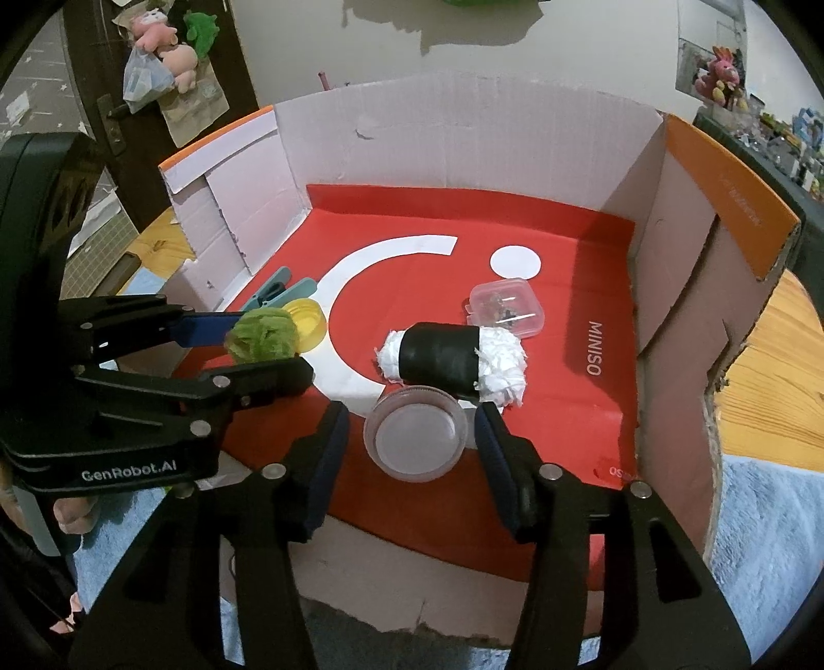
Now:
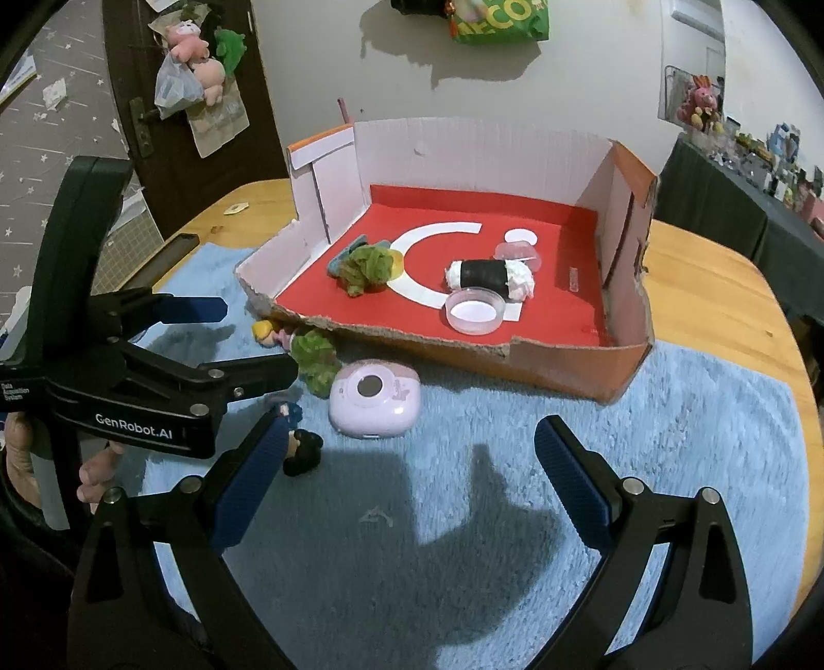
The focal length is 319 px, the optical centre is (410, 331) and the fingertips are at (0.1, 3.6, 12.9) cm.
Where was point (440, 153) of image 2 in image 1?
[395, 134]
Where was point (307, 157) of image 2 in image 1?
[197, 169]
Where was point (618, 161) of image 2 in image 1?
[673, 145]
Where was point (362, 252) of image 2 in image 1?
[245, 325]
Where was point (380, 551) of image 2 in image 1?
out of view
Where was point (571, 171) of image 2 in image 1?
[596, 158]
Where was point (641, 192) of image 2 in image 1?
[755, 239]
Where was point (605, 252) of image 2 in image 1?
[647, 293]
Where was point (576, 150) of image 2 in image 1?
[603, 125]
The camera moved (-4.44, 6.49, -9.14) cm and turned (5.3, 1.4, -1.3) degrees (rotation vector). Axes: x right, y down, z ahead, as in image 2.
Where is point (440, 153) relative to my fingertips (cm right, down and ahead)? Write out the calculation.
Same point in image 1: (395, 134)
Lens distortion: too large to triangulate
Depth ≈ 28.6 cm
Right of the camera ≈ 3.1 cm
Down from the camera ≈ -17.9 cm
Offset = (right, down, depth) - fingertips = (3.1, -17.9, 28.6) - (0.1, 3.6, 12.9) = (3.0, -21.5, 15.7) cm
Would the fingertips close on that exact spot? no
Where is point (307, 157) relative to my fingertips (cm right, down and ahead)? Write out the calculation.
Same point in image 1: (197, 169)
Lens distortion: too large to triangulate
Depth ≈ 24.4 cm
Right of the camera ≈ -9.2 cm
Down from the camera ≈ -15.5 cm
Offset = (right, down, depth) - fingertips = (-9.2, -15.5, 24.4) - (0.1, 3.6, 12.9) = (-9.3, -19.1, 11.5) cm
Would the fingertips close on that exact spot? no
